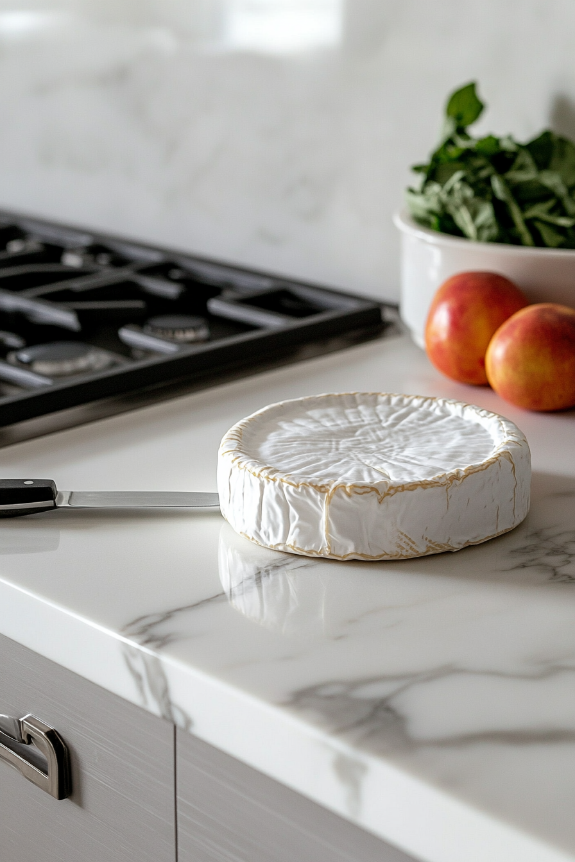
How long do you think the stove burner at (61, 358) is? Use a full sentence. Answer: The estimated length of the stove burner at (61, 358) is 8.1 centimetres.
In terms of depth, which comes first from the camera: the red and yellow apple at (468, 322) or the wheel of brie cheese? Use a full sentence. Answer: Between the red and yellow apple at (468, 322) and the wheel of brie cheese, the one more in the foreground is the wheel of brie cheese.
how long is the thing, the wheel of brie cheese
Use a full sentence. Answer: Along its longest axis, the wheel of brie cheese measures 17.6 centimetres.
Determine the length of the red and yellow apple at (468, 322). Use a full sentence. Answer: The longest side of the red and yellow apple at (468, 322) is approximately 8.0 centimetres.
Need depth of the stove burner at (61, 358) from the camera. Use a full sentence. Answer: Judging by eye, the stove burner at (61, 358) is 108.7 centimetres from the camera.
